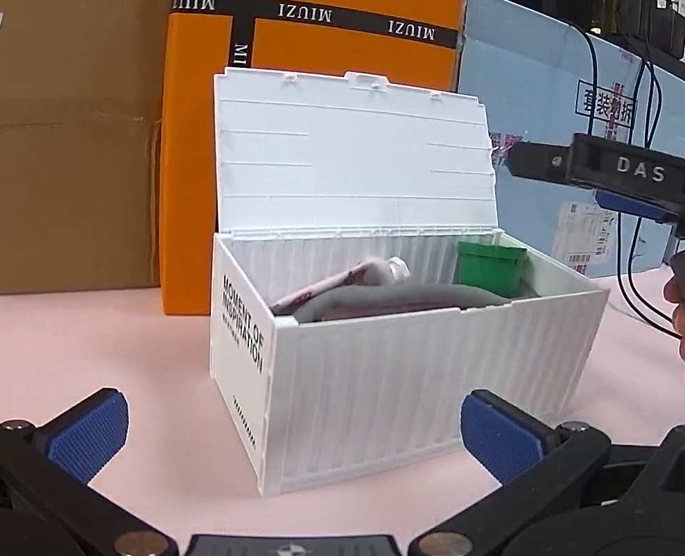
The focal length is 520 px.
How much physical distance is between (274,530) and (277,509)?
0.044 feet

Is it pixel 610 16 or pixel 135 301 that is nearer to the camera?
pixel 135 301

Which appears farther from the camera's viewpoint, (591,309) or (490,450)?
(591,309)

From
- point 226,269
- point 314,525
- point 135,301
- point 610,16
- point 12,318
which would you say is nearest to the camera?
point 314,525

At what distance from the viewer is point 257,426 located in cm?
23.5

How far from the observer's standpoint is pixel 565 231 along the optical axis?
1.793 ft

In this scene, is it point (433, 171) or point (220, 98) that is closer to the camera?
point (220, 98)

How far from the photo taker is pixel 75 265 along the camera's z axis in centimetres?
38.3

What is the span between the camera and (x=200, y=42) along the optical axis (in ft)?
0.991

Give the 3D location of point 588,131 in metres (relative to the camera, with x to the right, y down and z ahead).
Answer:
(0.272, -0.157, 0.508)

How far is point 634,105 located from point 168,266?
54.7 centimetres

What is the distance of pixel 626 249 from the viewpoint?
621 millimetres

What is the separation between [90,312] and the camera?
0.369 meters

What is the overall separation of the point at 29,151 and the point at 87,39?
0.309 feet

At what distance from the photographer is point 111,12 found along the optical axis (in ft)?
1.020

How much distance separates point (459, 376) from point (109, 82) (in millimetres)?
308

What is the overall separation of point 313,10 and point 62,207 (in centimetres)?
23.8

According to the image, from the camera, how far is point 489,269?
1.105 feet

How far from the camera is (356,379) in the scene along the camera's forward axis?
0.228 m

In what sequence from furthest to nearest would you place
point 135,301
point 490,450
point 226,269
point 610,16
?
1. point 610,16
2. point 135,301
3. point 226,269
4. point 490,450

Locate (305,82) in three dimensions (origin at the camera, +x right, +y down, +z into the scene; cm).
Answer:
(-2.2, -12.3, 31.1)

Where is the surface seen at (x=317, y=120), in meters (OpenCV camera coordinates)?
(-0.015, -0.099, 0.315)

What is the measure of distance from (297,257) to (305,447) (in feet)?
0.395
